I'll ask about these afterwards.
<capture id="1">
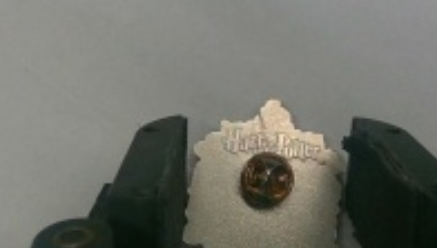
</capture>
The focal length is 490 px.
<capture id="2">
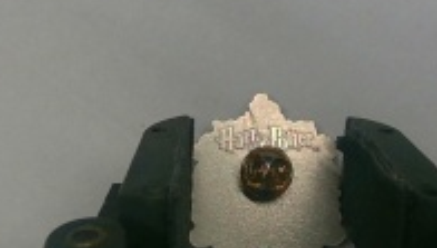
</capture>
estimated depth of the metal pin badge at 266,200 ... 9.1 centimeters
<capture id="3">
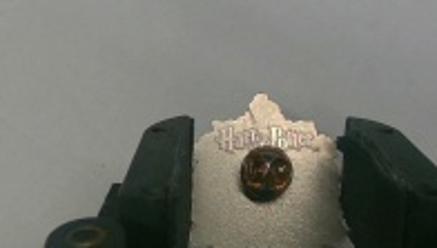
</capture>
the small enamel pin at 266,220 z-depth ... 9.3 centimeters
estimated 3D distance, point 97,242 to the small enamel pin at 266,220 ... 3.7 centimeters
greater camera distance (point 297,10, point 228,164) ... point 297,10
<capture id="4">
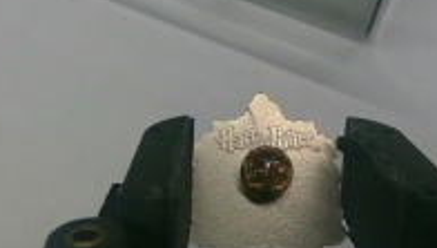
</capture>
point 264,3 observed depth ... 20.6 centimeters
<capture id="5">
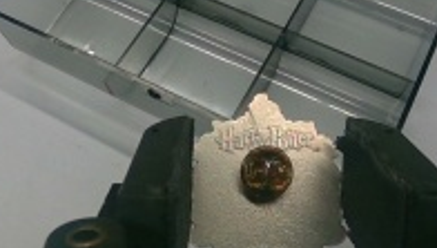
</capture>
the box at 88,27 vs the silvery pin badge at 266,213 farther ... the box
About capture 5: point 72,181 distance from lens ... 22.0 centimeters
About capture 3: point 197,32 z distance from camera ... 14.3 centimeters
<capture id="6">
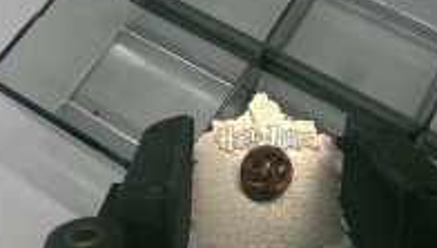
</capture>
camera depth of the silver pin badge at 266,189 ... 9.1 centimeters
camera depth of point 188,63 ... 18.9 centimeters
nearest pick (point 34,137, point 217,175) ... point 217,175
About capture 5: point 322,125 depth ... 22.3 centimeters
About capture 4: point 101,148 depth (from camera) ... 18.4 centimeters
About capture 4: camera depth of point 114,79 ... 19.7 centimeters
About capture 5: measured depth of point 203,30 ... 24.7 centimeters
